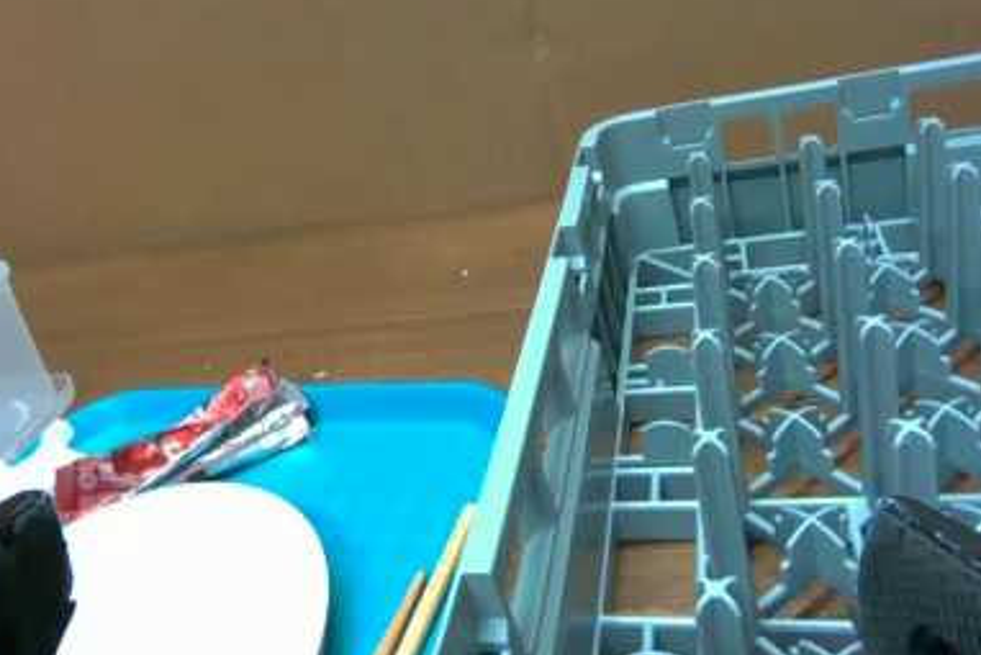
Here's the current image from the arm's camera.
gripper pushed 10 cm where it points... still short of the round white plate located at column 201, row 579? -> Yes
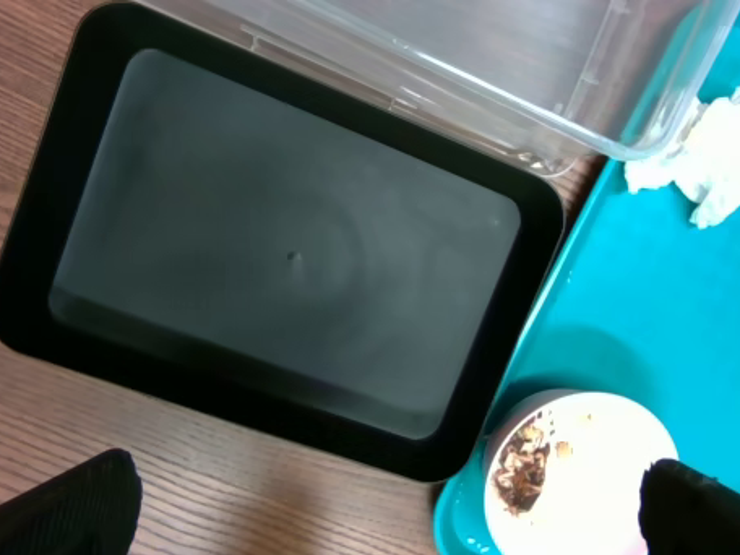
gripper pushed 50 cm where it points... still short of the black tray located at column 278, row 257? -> No
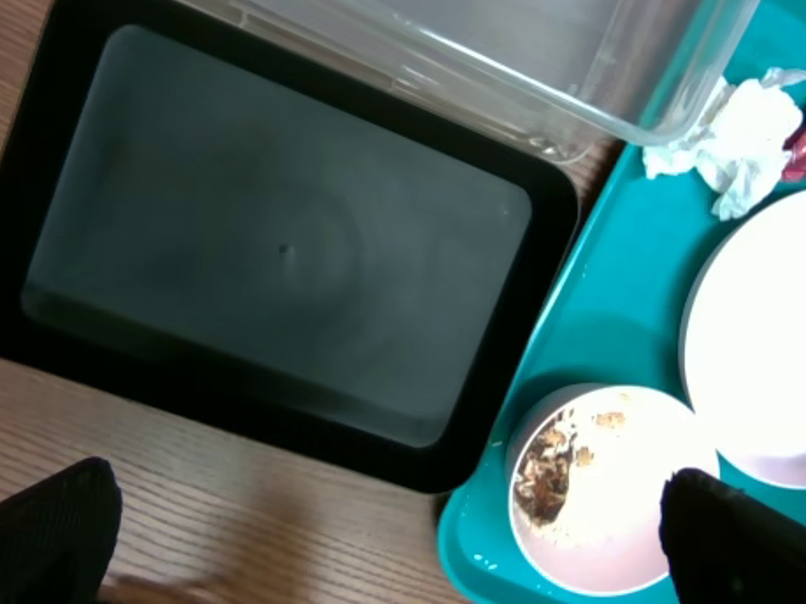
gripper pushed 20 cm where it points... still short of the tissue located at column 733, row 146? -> Yes
